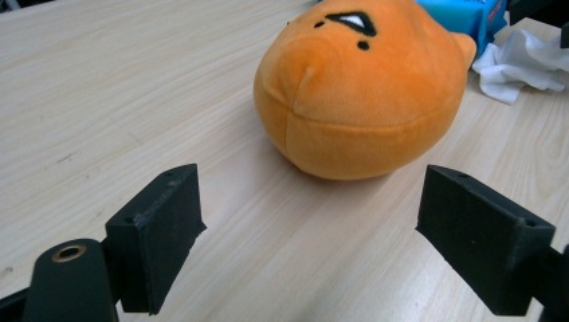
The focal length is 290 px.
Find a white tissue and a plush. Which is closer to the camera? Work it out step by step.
White tissue: at (522, 63), depth ≈ 28.5 cm
Plush: at (363, 70), depth ≈ 13.8 cm
Comparison: 13.8 < 28.5
Answer: plush
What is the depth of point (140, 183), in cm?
19.9
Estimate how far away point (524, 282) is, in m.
0.07
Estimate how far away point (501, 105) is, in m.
0.29
